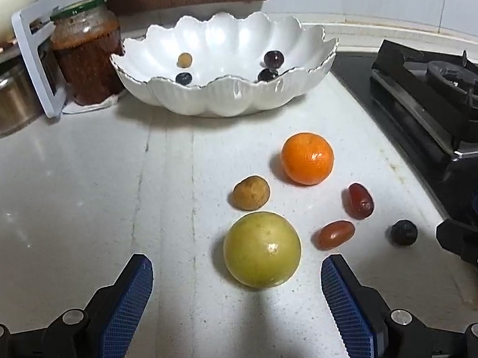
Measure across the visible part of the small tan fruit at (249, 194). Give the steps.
Real size ~ 3.3 cm
Endpoints: (233, 206), (267, 182)
Size in pixels = sqrt((267 - 233)**2 + (206 - 182)**2) = 42 px
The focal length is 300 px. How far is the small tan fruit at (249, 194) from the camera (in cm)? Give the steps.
Distance from the camera = focal length * real size / size in pixels = 300 * 3.3 / 42 = 23.6 cm
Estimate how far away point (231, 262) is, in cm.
16.9
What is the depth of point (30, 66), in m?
0.284
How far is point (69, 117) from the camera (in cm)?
37.1
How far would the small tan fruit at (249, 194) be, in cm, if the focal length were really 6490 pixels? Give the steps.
Distance from the camera = focal length * real size / size in pixels = 6490 * 3.3 / 42 = 509.9 cm
